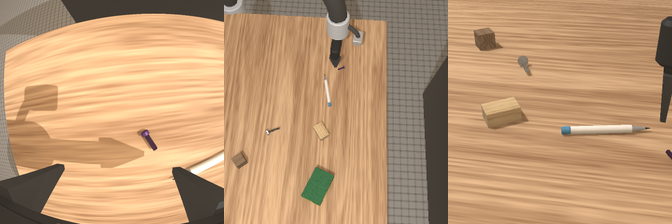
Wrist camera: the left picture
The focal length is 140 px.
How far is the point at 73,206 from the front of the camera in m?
0.17

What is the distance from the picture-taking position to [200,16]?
1.524 ft

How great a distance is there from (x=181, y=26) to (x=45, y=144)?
9.35 inches

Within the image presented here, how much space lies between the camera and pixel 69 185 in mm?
164

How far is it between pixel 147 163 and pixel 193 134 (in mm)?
67

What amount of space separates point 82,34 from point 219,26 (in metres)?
0.20

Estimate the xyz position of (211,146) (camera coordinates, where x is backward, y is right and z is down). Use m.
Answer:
(-0.139, 0.130, 0.046)

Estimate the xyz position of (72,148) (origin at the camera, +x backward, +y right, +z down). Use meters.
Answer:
(-0.160, -0.050, 0.045)

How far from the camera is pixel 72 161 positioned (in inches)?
6.34

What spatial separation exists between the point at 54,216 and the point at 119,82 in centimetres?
24.3

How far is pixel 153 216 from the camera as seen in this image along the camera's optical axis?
0.15 metres

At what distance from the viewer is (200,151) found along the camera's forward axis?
14.1cm

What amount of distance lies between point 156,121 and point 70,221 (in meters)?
0.21

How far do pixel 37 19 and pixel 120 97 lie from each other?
47.30 inches

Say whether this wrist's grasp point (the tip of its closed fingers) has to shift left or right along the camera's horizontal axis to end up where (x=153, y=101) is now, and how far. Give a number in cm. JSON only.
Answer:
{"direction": "right", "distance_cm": 4.2}

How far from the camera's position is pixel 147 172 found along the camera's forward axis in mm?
151

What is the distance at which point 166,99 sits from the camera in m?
0.14

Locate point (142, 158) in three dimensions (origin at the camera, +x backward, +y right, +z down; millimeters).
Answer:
(-151, 35, 55)

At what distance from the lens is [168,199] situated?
0.492ft

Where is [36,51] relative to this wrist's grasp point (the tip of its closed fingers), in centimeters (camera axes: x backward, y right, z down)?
(-4.8, -11.1, -13.7)
